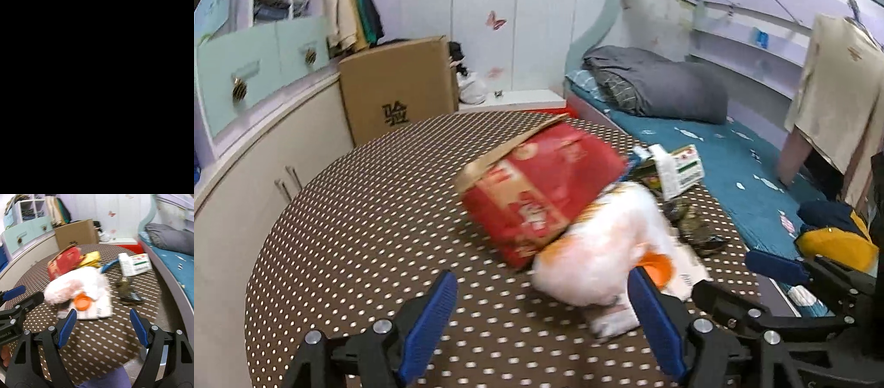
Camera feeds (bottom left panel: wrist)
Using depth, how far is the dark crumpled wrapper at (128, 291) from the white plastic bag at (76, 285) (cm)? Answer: roughly 9.8cm
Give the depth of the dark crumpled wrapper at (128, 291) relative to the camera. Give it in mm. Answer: roughly 169mm
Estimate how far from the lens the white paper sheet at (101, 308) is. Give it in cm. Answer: roughly 15.5cm
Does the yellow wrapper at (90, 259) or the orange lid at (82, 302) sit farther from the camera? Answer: the yellow wrapper
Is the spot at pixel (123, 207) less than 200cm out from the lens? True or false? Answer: true
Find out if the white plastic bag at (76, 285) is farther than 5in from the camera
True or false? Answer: true
